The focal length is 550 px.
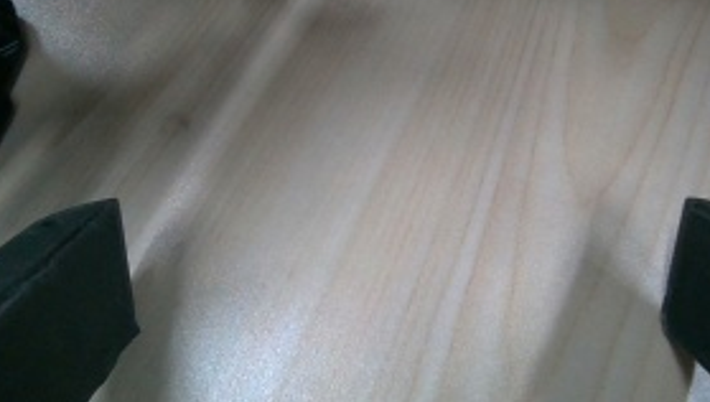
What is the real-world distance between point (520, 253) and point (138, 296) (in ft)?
0.231

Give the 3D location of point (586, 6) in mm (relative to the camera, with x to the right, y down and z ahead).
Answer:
(55, -46, 131)

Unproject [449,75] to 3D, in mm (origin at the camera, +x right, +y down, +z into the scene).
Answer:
(21, -28, 121)

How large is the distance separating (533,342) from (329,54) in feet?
0.238

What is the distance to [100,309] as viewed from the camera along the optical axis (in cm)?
7.3

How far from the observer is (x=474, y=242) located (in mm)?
105

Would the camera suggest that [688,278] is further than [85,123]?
No

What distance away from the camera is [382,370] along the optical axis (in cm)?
9.5

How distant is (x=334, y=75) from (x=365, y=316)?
0.053m

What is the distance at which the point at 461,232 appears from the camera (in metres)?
0.106

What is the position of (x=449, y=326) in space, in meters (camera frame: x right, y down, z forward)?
(0.017, 0.022, 0.098)

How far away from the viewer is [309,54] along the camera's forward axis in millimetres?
123

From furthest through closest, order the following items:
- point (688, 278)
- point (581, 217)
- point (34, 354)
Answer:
point (581, 217) > point (688, 278) > point (34, 354)

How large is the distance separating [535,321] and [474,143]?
1.46 inches

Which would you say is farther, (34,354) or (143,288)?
(143,288)

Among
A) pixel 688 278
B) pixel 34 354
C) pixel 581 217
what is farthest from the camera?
pixel 581 217

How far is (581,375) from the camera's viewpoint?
0.314ft

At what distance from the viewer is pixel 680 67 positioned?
124 millimetres

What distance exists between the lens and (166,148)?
0.367 feet

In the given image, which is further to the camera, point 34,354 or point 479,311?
point 479,311

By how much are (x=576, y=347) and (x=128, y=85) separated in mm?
103

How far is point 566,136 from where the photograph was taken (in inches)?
4.55

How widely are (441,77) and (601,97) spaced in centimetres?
3.5
